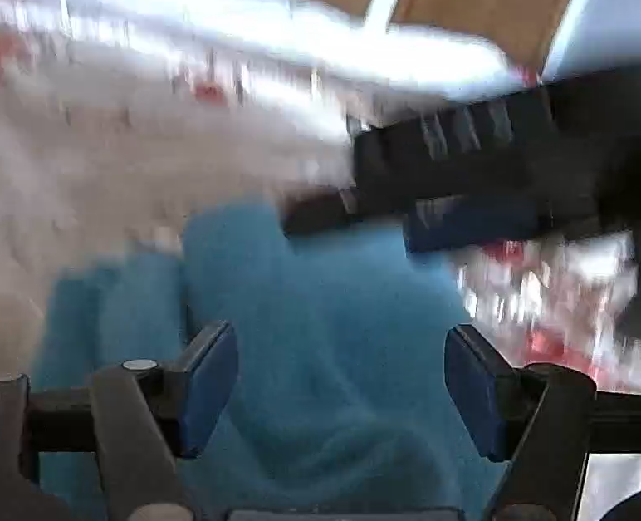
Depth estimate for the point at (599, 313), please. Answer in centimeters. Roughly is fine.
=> 50 cm
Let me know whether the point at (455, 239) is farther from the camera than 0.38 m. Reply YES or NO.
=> NO
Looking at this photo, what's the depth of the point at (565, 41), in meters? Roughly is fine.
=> 2.84 m
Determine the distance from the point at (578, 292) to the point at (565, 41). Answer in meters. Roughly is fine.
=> 2.77 m
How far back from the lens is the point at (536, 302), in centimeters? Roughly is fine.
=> 49 cm
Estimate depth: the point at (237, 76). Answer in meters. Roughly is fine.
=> 0.67 m
